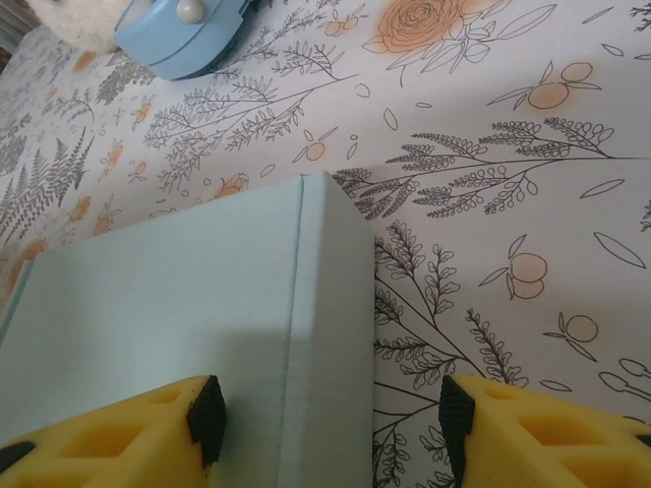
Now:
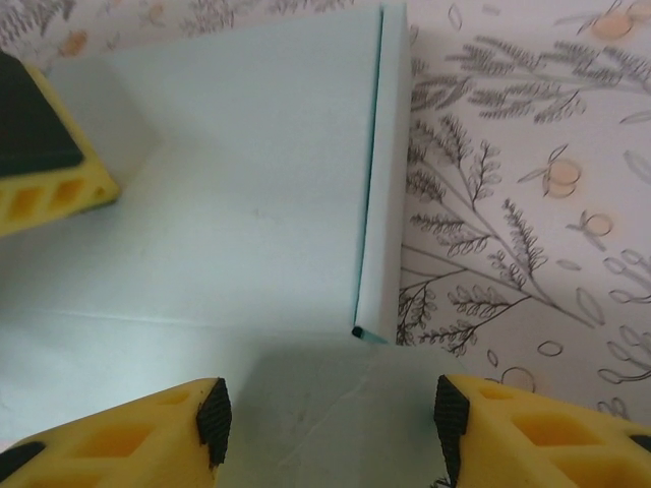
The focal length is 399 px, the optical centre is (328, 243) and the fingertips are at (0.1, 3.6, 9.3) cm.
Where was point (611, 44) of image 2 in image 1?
[551, 114]
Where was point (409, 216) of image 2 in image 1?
[369, 343]
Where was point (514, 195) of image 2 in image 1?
[476, 303]
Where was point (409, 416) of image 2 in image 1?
out of view
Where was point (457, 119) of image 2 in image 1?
[404, 225]
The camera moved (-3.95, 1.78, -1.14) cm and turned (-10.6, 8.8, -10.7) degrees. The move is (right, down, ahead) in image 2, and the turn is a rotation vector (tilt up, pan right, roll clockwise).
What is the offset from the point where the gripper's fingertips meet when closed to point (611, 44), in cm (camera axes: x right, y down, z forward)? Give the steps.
Match in image 1: (551, 114)
Lens distortion: small
With the camera's turn undone = (551, 114) rotated by (10.6, -8.8, 10.7) degrees = (514, 80)
Shift in x = 514 - 611 = -97 px
Pixels from centre = 514 - 328 = 186 px
Depth = (focal length * move right - pixels from centre * move ahead) / shift = (399 * (-3.95) - 186 * (-1.14)) / (-97) = (-1576.05 - (-212.04)) / (-97) = -1364.01 / (-97) = 14.1 cm
Right of the camera ~ 10.2 cm
Down from the camera ~ -7.2 cm
From the fingertips = (right, down, depth) - fingertips = (10.2, -7.2, 14.1) - (0.1, 3.6, 9.3) = (10.1, -10.8, 4.8) cm
Is that point where the fingertips would close? no
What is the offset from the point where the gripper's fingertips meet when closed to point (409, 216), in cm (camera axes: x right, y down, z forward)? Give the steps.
Match in image 1: (369, 343)
Lens distortion: small
With the camera's turn undone = (369, 343) rotated by (10.6, -8.8, 10.7) degrees = (296, 267)
Shift in x = 296 - 409 = -113 px
Pixels from centre = 296 - 328 = -32 px
Depth = (focal length * move right - pixels from centre * move ahead) / shift = (399 * (-3.95) - (-32) * (-1.14)) / (-113) = (-1576.05 - 36.48) / (-113) = -1612.53 / (-113) = 14.3 cm
Right of the camera = (x - centre x) * depth / focal length = (409 - 328) * 14.3 / 399 = 2.9 cm
Down from the camera = (y - centre y) * depth / focal length = (216 - 243) * 14.3 / 399 = -1.0 cm
From the fingertips = (right, down, depth) - fingertips = (2.9, -1.0, 14.3) - (0.1, 3.6, 9.3) = (2.8, -4.6, 5.0) cm
Is that point where the fingertips would close? no
